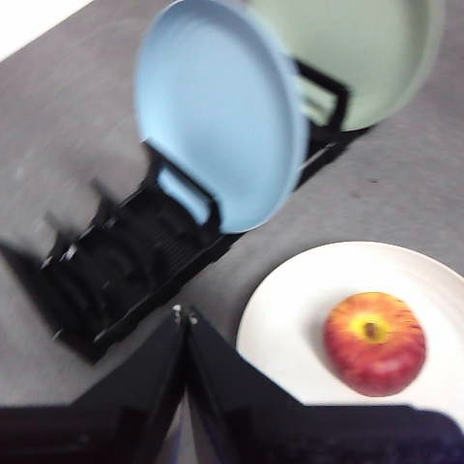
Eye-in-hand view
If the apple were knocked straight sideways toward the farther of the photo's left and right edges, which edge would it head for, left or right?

Left

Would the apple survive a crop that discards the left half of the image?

Yes

